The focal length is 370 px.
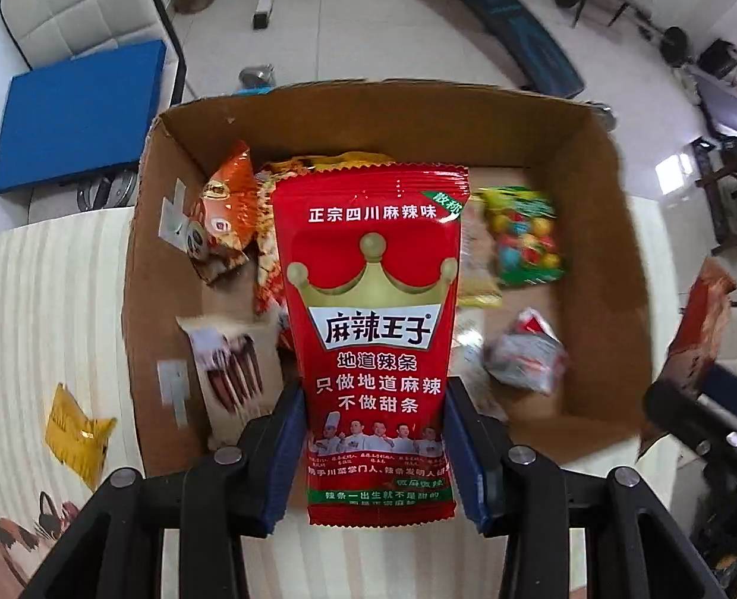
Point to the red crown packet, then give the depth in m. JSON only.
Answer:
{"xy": [378, 338], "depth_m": 0.103}

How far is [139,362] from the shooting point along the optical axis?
184mm

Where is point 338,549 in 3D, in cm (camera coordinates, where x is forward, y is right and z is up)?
(26.8, -2.7, -22.2)

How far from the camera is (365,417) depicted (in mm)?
105

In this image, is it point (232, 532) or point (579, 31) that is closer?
point (232, 532)

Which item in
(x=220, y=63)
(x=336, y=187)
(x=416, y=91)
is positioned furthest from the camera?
(x=220, y=63)

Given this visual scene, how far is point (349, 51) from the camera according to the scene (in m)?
1.128

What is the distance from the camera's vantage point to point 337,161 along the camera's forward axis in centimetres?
27.6

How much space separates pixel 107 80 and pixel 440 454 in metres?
0.843

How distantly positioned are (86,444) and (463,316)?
0.346 metres

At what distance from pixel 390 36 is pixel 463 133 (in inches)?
49.46

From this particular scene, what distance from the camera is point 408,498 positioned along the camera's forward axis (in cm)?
10.1

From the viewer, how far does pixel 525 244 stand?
0.275m

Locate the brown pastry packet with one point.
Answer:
[696, 326]

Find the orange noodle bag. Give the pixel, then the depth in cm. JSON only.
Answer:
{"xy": [282, 216], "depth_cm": 10.0}

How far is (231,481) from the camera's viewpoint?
0.222 feet

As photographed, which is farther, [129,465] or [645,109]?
[645,109]

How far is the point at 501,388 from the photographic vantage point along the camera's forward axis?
11.13 inches

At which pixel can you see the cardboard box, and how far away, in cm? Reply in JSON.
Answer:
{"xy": [601, 267], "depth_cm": 24.4}

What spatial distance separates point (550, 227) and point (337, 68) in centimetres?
116.0

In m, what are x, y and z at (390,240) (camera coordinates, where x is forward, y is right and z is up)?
(0.099, 0.006, 0.016)
